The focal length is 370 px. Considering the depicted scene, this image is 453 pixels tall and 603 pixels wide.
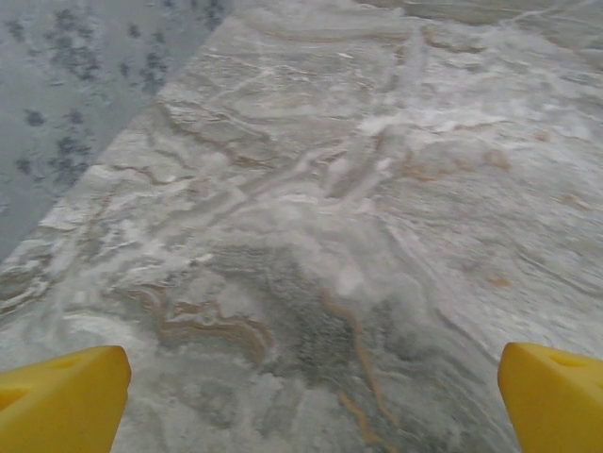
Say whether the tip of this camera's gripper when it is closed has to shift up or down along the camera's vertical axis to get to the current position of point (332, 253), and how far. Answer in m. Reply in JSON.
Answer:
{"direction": "up", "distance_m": 0.022}

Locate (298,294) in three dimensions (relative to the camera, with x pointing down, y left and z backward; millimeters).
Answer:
(31, 4, -170)

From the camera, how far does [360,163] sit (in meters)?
0.212

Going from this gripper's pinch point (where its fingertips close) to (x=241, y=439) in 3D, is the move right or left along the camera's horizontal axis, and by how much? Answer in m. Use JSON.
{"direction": "left", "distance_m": 0.026}

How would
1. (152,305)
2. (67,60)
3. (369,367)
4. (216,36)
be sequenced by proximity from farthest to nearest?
(216,36)
(67,60)
(152,305)
(369,367)

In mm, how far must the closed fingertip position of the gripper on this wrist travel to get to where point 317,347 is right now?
65

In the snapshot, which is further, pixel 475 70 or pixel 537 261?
pixel 475 70

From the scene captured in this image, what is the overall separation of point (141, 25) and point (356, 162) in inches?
9.61

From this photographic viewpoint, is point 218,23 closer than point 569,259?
No

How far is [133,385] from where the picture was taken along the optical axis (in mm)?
155

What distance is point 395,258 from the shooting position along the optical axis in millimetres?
176

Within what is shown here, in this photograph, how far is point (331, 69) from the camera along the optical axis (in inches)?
10.49

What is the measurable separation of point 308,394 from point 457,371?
0.059 meters

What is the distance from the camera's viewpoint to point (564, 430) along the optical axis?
7.0cm

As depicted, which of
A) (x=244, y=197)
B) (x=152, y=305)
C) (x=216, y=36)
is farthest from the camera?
(x=216, y=36)

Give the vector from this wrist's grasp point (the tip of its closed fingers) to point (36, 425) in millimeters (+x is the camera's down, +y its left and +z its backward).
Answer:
(0, 49, 28)

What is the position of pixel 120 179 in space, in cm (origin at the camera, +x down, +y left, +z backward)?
(-2.9, 11.4, -22.5)

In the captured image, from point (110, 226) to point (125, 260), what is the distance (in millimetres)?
27

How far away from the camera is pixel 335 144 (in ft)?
0.731

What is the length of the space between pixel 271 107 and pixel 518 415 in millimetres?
219

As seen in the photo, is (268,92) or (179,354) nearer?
(179,354)

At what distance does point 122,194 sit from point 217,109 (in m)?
0.086

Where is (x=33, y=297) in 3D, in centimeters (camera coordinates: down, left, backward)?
(3.6, 13.8, -18.5)

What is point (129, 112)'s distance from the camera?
32.8 cm

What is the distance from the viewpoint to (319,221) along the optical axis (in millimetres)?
192

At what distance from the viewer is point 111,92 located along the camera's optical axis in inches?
12.05

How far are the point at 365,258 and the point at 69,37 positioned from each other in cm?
26.3
